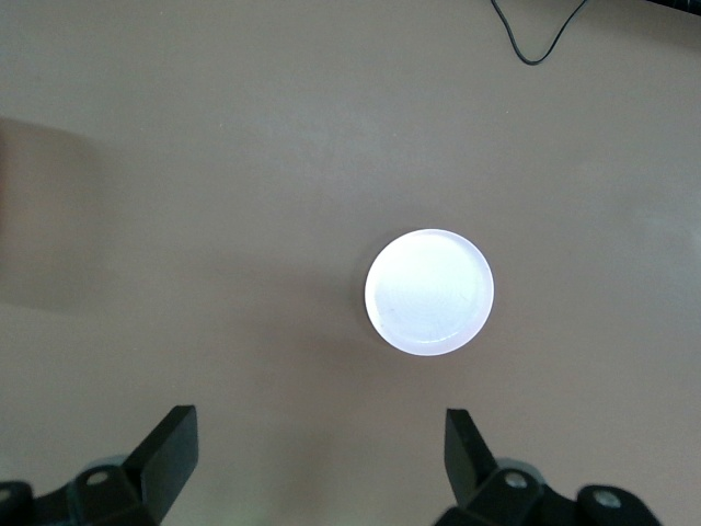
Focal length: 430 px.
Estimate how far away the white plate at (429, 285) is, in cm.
61.5
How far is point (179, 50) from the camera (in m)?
0.569
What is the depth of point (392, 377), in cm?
64.3
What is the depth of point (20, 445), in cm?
65.0
